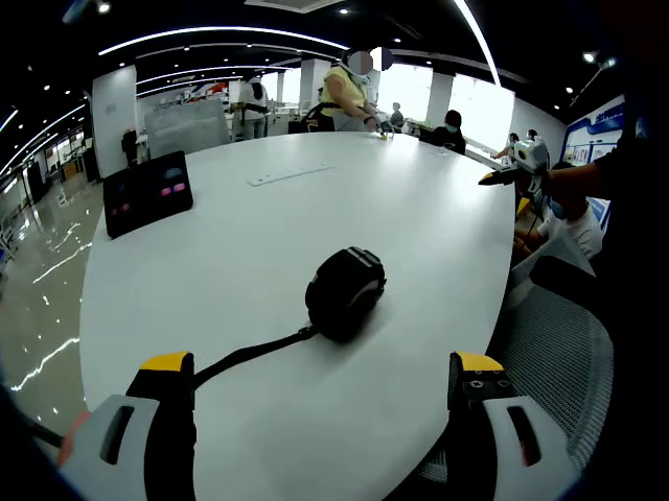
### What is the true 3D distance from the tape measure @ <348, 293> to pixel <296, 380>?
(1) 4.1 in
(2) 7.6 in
1

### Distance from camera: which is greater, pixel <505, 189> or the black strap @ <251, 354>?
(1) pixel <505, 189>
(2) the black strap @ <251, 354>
1

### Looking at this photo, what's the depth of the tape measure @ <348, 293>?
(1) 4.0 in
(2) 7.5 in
2

